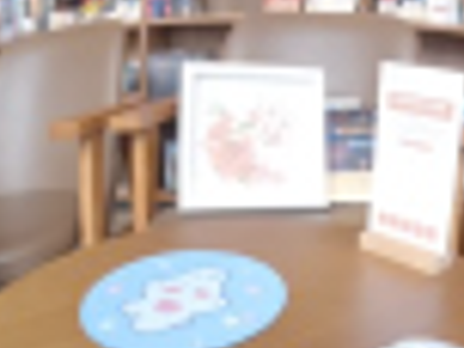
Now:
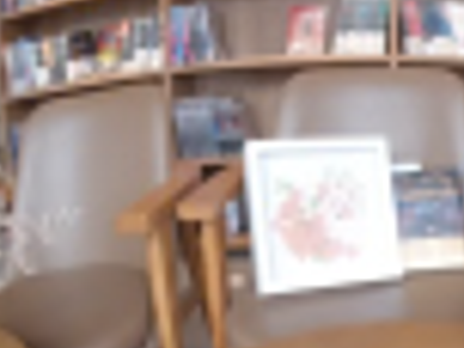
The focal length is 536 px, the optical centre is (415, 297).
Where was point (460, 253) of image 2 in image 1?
hidden
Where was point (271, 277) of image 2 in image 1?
[192, 193]
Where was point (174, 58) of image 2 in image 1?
[151, 10]
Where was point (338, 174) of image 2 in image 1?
[272, 101]
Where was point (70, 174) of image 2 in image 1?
[29, 101]
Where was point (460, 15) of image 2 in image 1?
out of view
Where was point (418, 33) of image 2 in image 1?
out of view
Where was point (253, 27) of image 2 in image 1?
out of view
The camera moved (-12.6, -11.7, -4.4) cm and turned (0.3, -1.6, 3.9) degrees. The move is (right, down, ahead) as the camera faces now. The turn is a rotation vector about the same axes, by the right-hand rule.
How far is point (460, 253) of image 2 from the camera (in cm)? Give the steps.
Same point in image 1: hidden, so can't triangulate
Estimated depth ≈ 111.0 cm
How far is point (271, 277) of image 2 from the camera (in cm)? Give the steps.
Same point in image 1: (192, 193)
Lens distortion: too large to triangulate
Estimated depth ≈ 96.5 cm
